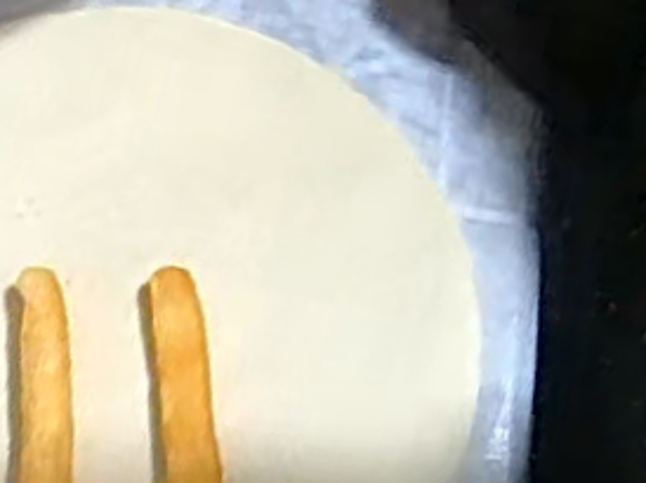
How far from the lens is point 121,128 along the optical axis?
14.28 inches

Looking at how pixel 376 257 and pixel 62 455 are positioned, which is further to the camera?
pixel 376 257

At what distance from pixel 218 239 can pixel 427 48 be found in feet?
0.263

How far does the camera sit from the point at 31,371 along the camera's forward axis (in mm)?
322

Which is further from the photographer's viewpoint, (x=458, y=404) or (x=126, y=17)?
(x=126, y=17)

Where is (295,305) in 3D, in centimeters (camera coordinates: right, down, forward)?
(-0.7, 1.6, 34.6)

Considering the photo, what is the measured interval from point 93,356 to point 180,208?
0.150ft

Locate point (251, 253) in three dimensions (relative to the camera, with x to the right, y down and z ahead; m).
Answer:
(-0.019, 0.003, 0.351)

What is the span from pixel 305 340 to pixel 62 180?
0.077m

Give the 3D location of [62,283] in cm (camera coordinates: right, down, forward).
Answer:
(-6.6, 1.1, 34.4)

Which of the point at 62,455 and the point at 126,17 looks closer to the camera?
the point at 62,455

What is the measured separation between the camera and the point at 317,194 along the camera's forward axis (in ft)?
1.175

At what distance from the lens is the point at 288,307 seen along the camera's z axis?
0.346 metres

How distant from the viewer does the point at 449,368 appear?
0.338 m

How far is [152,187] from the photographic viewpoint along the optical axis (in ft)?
1.168

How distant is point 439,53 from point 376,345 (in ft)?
0.284

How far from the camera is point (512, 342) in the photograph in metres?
0.342

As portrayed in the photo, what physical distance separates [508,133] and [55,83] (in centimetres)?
12.3

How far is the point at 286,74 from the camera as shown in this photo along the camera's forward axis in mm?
371

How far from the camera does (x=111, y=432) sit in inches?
13.03

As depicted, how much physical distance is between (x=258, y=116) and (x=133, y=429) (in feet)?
0.301
